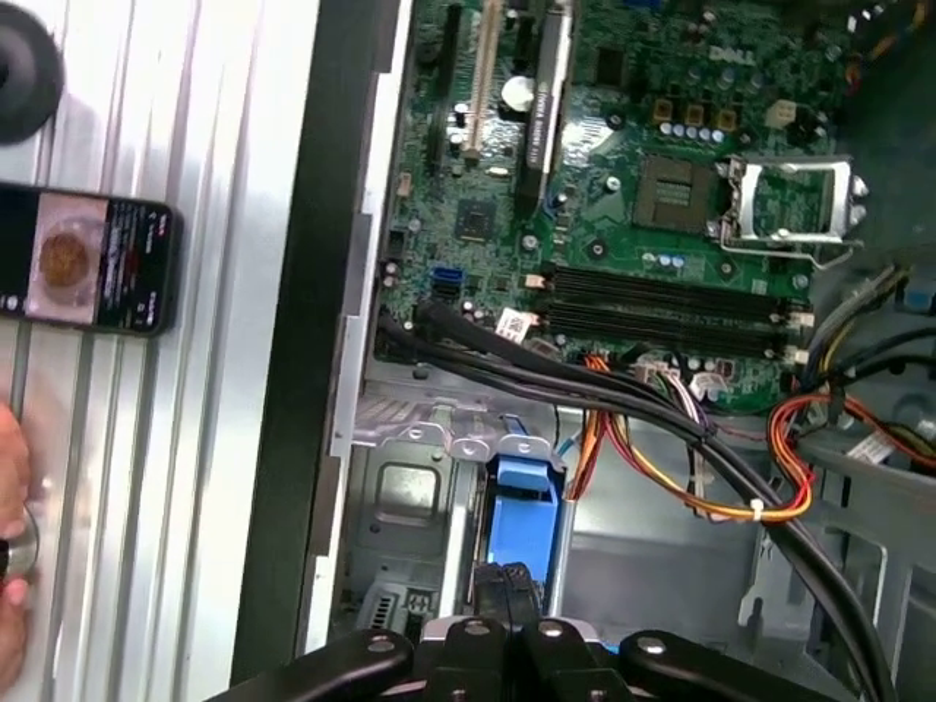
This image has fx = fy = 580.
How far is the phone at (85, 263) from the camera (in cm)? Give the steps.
Actual size: about 7.7 cm
Endpoints: (77, 326), (94, 195)
Size in the image = sqrt((94 - 77)^2 + (326 - 195)^2) = 132 px
Distance from the camera = focal length * actual size / size in the image = 580 * 7.7 / 132 = 33.8 cm
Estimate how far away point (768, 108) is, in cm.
32.6
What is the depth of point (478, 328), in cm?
26.2
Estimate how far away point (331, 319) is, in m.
0.174
